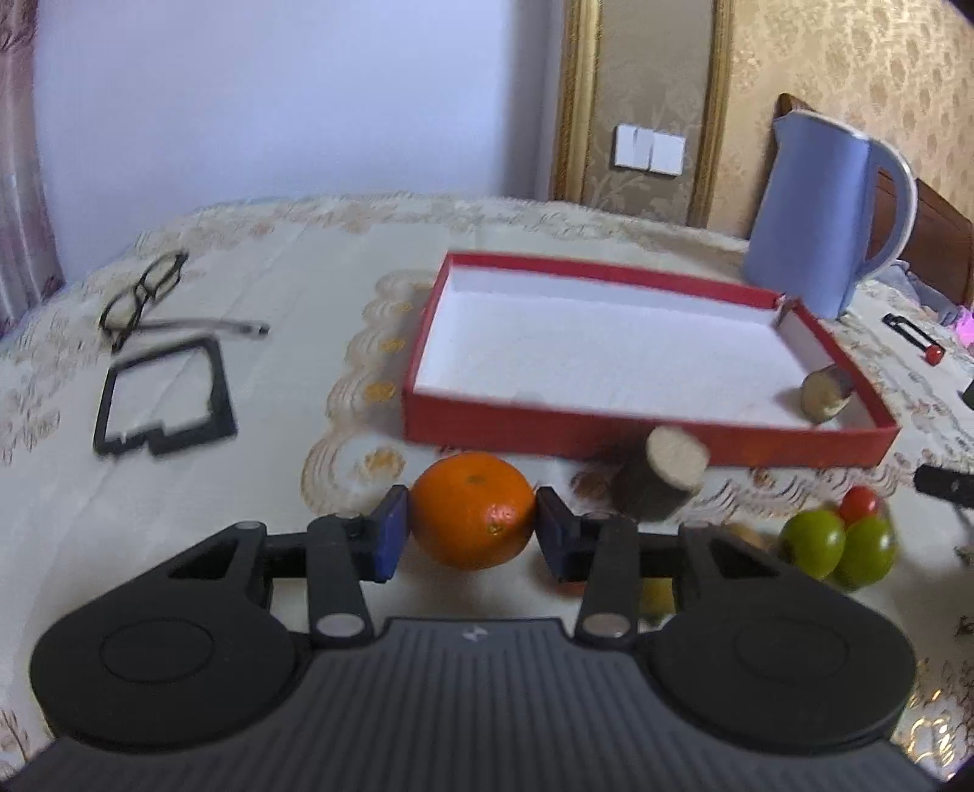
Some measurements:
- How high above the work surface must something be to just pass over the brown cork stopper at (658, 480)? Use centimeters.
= 3.2
